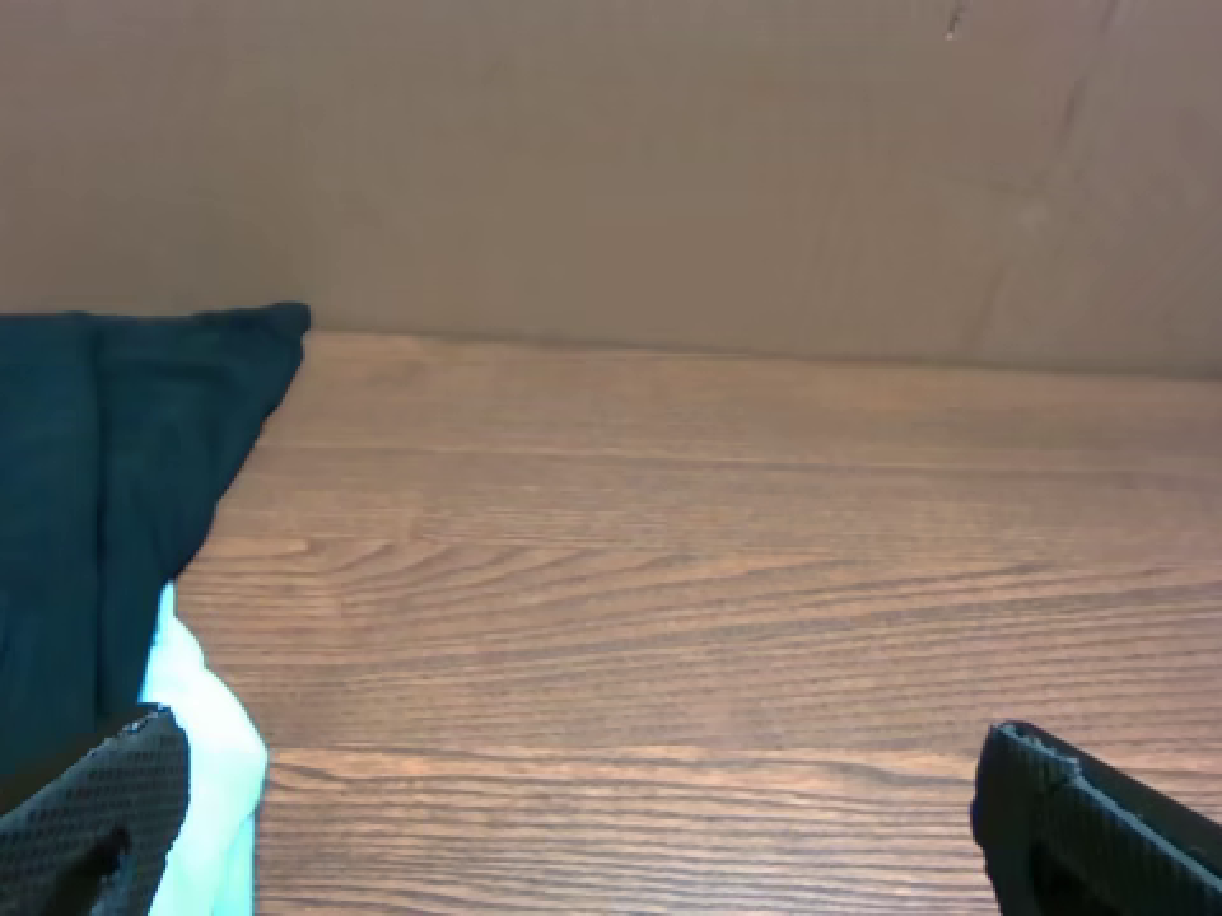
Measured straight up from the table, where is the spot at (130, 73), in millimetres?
167 millimeters
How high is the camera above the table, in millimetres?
245 millimeters
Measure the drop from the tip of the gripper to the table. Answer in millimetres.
168 millimeters
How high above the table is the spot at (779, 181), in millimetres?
132 millimeters
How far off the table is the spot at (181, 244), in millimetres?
57 millimeters
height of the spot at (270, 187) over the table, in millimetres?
101 millimeters
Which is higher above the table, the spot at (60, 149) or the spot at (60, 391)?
The spot at (60, 149)
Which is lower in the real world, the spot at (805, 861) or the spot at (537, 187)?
The spot at (805, 861)
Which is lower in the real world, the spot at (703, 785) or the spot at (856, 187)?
The spot at (703, 785)
